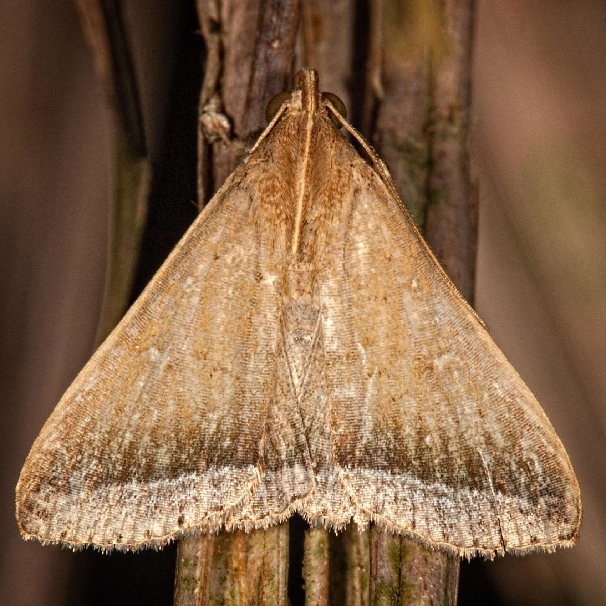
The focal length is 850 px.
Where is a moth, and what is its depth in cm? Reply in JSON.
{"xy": [300, 379], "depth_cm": 2.7}
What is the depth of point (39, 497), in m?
0.024
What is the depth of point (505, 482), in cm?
2.5
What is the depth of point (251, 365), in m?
0.026
